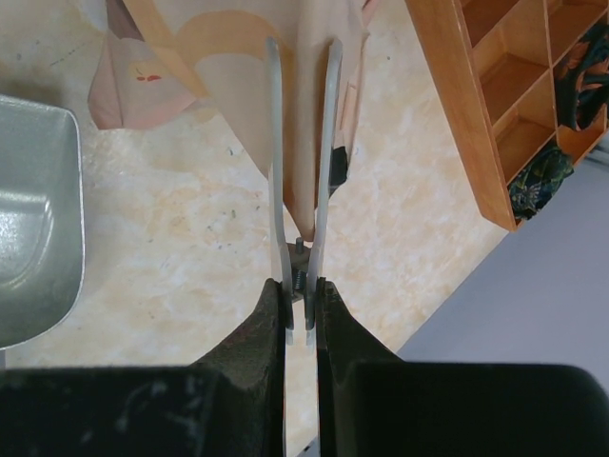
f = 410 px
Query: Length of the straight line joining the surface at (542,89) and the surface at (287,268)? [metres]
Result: Roughly 0.388 metres.
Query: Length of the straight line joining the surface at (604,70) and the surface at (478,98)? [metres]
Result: Roughly 0.152 metres.
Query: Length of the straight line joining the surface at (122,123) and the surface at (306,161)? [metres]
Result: Roughly 0.175 metres.
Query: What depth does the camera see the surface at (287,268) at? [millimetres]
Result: About 129 millimetres from the camera.
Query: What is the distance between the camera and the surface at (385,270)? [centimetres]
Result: The depth is 46.1 centimetres.
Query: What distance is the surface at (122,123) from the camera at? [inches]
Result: Roughly 9.7 inches from the viewpoint.
